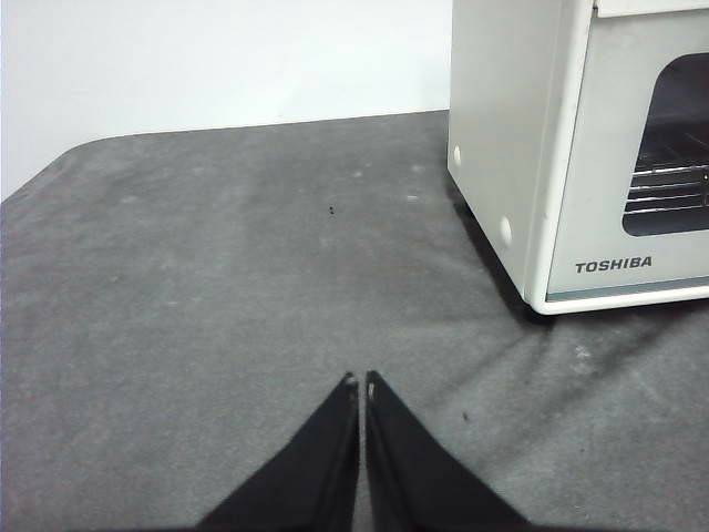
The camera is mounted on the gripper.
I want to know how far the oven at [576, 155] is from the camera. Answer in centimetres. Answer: approximately 22.8cm
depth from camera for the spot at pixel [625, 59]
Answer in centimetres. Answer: approximately 20.6cm
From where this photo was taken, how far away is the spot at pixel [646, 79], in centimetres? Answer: approximately 21.1cm
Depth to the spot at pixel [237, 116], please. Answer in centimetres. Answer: approximately 66.9cm
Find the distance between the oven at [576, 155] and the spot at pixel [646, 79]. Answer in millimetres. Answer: approximately 40mm
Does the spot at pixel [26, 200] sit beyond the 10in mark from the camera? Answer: yes
